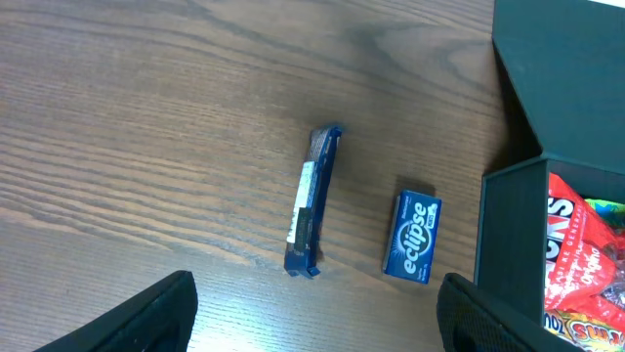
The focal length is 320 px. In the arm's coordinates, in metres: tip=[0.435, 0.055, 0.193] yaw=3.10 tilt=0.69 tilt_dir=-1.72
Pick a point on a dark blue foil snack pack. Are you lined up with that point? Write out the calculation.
Dark blue foil snack pack: pixel (303, 239)
Going straight down, the gripper lands at: (294, 264)
Error right in the picture ≈ 0.006 m
Error up in the picture ≈ 0.021 m
Picture right, in the arm's axes = (cos(yaw), sin(yaw)) = (cos(3.10), sin(3.10)) = (-0.999, 0.042)
Picture up, in the arm's axes = (-sin(yaw), cos(yaw)) = (-0.042, -0.999)
Move = error right × picture right + error up × picture up = 0.006 × (-0.999, 0.042) + 0.021 × (-0.042, -0.999) = (-0.007, -0.021) m
New position = tip + move = (0.435, 0.055) + (-0.007, -0.021) = (0.428, 0.034) m
Length of the move = √((-0.007)² + (-0.021)²) = 0.022 m
Lined up (within 0.02 m)? 0.022 ≥ 0.02, so no
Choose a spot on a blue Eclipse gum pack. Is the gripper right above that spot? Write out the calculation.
Blue Eclipse gum pack: pixel (406, 264)
Going straight down, the gripper lands at: (294, 264)
Error right in the picture ≈ 0.097 m
Error up in the picture ≈ 0.001 m
Picture right, in the arm's axes = (cos(yaw), sin(yaw)) = (cos(3.10), sin(3.10)) = (-0.999, 0.042)
Picture up, in the arm's axes = (-sin(yaw), cos(yaw)) = (-0.042, -0.999)
Move = error right × picture right + error up × picture up = 0.097 × (-0.999, 0.042) + 0.001 × (-0.042, -0.999) = (-0.097, 0.003) m
New position = tip + move = (0.435, 0.055) + (-0.097, 0.003) = (0.338, 0.058) m
Length of the move = √((-0.097)² + 0.003²) = 0.097 m
Lined up (within 0.02 m)? 0.097 ≥ 0.02, so no
